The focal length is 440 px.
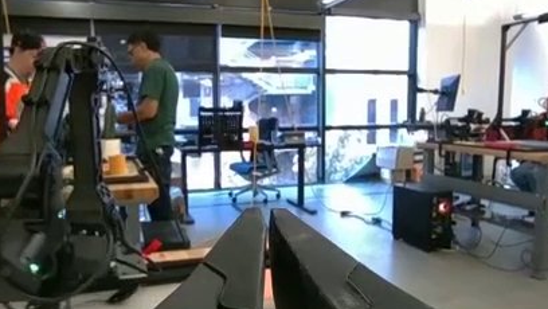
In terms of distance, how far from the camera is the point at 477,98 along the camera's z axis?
5.228 meters

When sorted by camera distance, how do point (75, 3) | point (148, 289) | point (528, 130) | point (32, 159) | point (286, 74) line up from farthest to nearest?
point (286, 74) > point (75, 3) > point (528, 130) > point (148, 289) > point (32, 159)

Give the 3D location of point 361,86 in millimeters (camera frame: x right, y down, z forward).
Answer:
(1070, -841, 5560)

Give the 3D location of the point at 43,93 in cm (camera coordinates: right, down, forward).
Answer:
(-29.3, -7.8, 53.1)

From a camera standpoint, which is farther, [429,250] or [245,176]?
[245,176]

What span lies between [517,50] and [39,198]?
213.52 inches

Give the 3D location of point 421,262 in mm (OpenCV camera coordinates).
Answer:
(1035, 769, 3216)

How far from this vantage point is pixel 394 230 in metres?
3.815

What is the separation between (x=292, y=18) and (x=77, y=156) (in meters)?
4.873

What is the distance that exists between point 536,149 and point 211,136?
8.969 feet

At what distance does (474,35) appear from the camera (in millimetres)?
5298

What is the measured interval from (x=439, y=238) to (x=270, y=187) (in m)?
1.984

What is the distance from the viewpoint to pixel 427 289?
273.7cm

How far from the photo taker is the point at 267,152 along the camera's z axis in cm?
477.7

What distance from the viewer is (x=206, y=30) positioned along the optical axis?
494.4cm

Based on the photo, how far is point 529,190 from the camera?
3157mm

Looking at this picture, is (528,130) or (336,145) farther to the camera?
(336,145)

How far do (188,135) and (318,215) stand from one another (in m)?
1.571

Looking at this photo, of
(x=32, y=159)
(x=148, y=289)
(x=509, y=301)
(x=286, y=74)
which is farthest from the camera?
(x=286, y=74)

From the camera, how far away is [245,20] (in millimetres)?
5042

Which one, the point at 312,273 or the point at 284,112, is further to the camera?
the point at 284,112

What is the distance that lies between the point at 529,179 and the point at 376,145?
2.566m

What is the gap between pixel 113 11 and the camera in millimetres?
4587
